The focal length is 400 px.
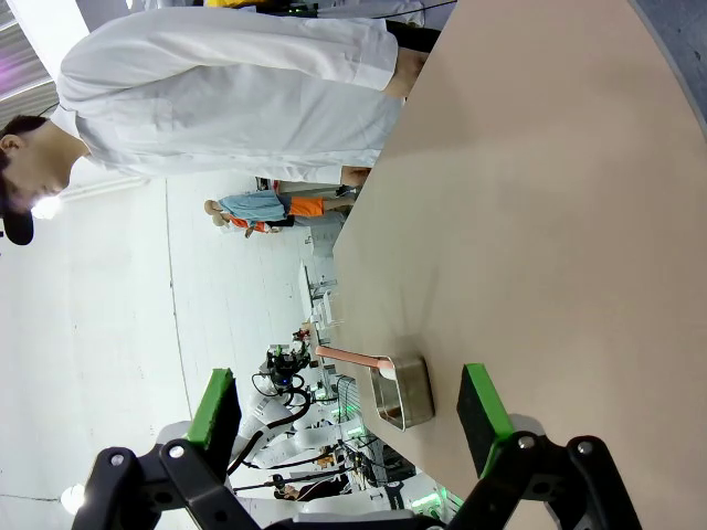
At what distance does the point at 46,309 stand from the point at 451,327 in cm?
502.6

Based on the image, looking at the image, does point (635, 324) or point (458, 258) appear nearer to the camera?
point (635, 324)

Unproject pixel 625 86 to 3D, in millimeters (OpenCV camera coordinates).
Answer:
(171, -118, 193)

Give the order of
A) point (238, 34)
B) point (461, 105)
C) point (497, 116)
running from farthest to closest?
point (238, 34) → point (461, 105) → point (497, 116)

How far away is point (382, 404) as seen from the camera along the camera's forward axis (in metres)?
0.756

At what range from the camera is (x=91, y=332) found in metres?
3.898

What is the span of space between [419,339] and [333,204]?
373.3cm

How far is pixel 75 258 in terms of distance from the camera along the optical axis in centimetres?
399.6

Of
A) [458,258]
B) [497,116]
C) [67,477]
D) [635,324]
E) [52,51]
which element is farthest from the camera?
[67,477]

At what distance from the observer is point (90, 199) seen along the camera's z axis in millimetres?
4171

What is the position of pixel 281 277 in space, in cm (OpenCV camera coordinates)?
(-87.9, 6.3, 471.2)

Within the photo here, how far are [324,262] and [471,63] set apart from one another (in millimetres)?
4552

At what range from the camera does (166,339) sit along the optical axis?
163.38 inches

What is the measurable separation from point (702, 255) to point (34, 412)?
545.2 centimetres

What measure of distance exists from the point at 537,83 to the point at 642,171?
0.124m

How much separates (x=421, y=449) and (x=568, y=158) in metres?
0.598

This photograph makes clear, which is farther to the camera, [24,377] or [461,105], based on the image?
[24,377]

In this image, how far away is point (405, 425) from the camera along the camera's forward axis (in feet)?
1.957

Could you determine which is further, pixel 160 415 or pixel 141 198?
pixel 141 198

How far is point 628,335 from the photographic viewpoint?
8.99 inches

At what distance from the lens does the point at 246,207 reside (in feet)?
13.892

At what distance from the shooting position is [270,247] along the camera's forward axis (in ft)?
15.526

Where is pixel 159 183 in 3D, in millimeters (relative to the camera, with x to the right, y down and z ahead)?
(-2410, -1093, 4459)
